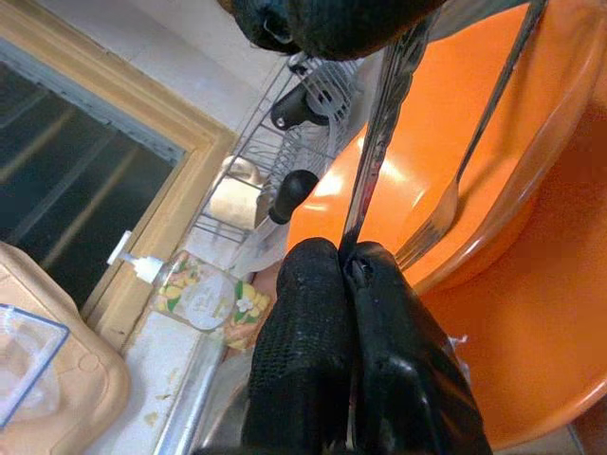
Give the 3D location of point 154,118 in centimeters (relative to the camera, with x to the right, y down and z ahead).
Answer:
(-29.4, -21.0, 73.5)

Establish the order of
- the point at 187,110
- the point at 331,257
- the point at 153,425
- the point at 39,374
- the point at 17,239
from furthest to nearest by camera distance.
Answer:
1. the point at 187,110
2. the point at 17,239
3. the point at 153,425
4. the point at 39,374
5. the point at 331,257

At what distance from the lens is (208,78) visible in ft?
2.628

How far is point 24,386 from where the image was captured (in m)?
0.380

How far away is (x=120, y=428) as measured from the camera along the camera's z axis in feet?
1.463

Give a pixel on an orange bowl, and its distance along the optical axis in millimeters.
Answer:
(493, 142), 214 millimeters

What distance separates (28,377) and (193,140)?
49.3cm

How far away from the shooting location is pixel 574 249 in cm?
14.5

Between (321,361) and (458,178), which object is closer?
(321,361)

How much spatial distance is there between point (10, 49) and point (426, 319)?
0.856 metres

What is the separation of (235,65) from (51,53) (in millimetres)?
339

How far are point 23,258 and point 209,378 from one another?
290 mm

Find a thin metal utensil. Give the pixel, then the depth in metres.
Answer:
[379,142], 0.081 metres

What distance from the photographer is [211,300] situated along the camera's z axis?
0.440 m

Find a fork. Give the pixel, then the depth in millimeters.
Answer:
[446, 208], 222 millimeters

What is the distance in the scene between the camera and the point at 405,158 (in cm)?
26.8

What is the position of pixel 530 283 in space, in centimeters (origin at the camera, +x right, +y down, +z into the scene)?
(9.0, 2.3, 15.3)

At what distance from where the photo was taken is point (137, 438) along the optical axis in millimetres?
450

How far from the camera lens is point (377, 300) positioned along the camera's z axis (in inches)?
2.72

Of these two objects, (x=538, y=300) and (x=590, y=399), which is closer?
(x=590, y=399)
